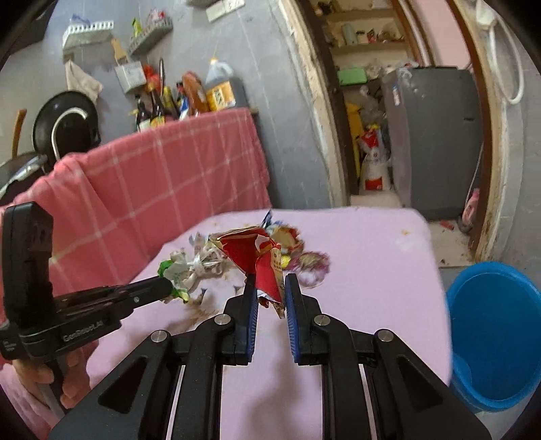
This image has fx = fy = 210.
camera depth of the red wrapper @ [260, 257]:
126 millimeters.
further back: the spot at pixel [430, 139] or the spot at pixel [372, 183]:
The spot at pixel [372, 183].
